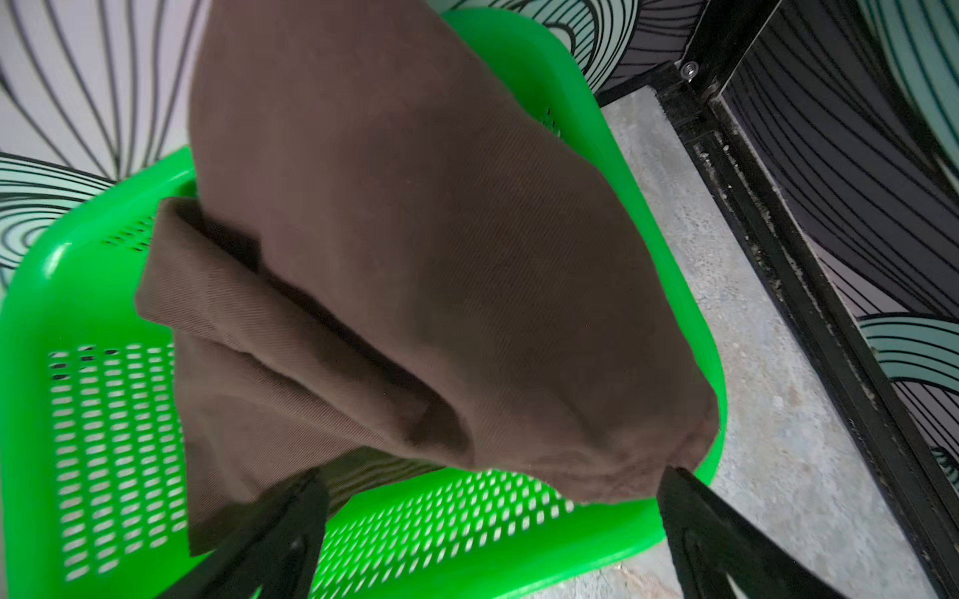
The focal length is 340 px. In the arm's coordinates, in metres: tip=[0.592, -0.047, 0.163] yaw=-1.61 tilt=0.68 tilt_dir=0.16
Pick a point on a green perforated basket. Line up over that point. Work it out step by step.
Green perforated basket: pixel (104, 415)
Going straight down, the gripper lands at: (502, 459)
Offset right in the picture ≈ -0.276 m
Offset up in the picture ≈ 0.002 m
Picture right, in the arm's axes = (cos(yaw), sin(yaw)) = (cos(-1.61), sin(-1.61)) = (-0.039, -0.999)
Picture up, in the arm's axes = (-sin(yaw), cos(yaw)) = (0.999, -0.039)
Move = offset right × picture right + offset up × picture up = -0.276 × (-0.039, -0.999) + 0.002 × (0.999, -0.039) = (0.013, 0.276) m
Target = tip + move = (0.592, -0.047) + (0.013, 0.276) = (0.605, 0.229) m
Length of the move = √(0.013² + 0.276²) = 0.276 m
Lined up already (within 0.02 m)? 0.276 ≥ 0.02, so no
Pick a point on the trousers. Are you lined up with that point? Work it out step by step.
Trousers: pixel (415, 233)
Going straight down, the gripper lands at: (502, 459)
Offset right in the picture ≈ -0.028 m
Offset up in the picture ≈ 0.074 m
Picture right, in the arm's axes = (cos(yaw), sin(yaw)) = (cos(-1.61), sin(-1.61)) = (-0.039, -0.999)
Picture up, in the arm's axes = (-sin(yaw), cos(yaw)) = (0.999, -0.039)
Move = offset right × picture right + offset up × picture up = -0.028 × (-0.039, -0.999) + 0.074 × (0.999, -0.039) = (0.075, 0.025) m
Target = tip + move = (0.592, -0.047) + (0.075, 0.025) = (0.667, -0.022) m
Length of the move = √(0.075² + 0.025²) = 0.079 m
Lined up (within 0.02 m)? 0.079 ≥ 0.02, so no
